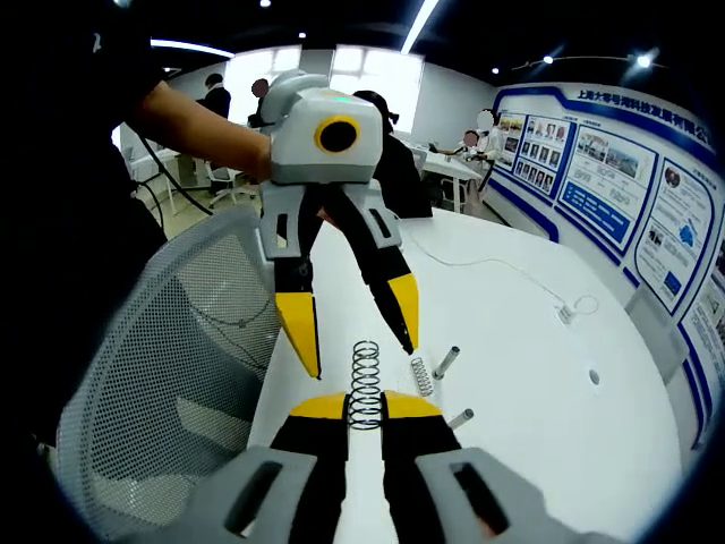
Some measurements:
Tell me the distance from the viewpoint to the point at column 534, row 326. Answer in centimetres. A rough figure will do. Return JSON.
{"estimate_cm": 39}
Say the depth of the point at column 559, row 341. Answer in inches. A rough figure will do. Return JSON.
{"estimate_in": 14}
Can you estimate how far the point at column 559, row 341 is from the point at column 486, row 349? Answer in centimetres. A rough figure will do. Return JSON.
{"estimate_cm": 21}
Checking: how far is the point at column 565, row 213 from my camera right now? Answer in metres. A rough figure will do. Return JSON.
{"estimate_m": 1.95}
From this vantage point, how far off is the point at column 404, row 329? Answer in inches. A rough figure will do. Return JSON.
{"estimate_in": 6}
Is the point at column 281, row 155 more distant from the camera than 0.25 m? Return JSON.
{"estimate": false}
